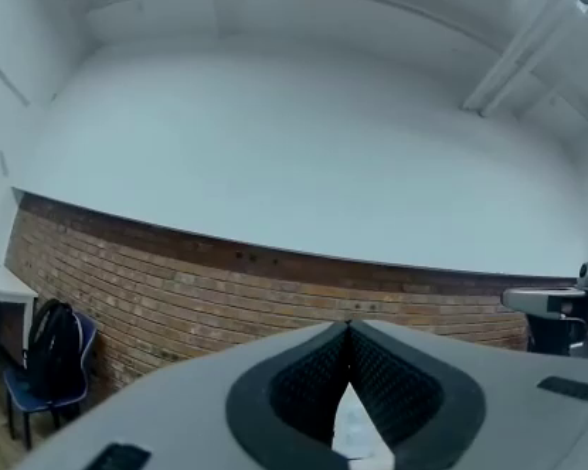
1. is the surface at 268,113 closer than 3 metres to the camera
Yes.
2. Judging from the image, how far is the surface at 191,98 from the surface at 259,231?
1.06 metres.
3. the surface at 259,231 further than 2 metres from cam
No.
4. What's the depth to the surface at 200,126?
1.20 metres.
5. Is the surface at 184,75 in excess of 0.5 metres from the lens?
Yes.
